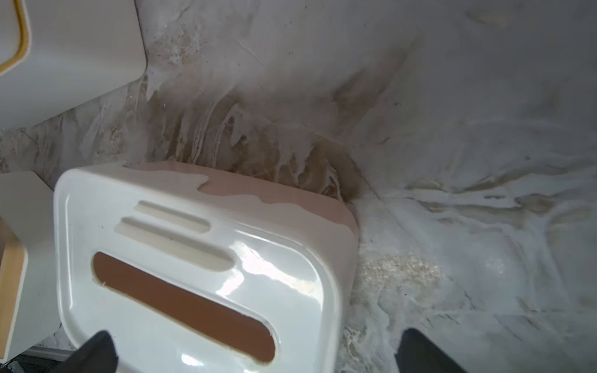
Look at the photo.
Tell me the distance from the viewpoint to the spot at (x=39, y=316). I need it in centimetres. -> 29.5
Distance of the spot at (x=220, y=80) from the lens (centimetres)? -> 21.7
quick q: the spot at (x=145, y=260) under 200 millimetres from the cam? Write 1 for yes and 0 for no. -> 1
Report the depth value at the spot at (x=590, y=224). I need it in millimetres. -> 169
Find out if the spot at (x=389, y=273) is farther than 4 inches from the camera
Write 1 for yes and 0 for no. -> 1
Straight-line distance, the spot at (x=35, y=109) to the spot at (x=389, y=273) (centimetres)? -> 33.8
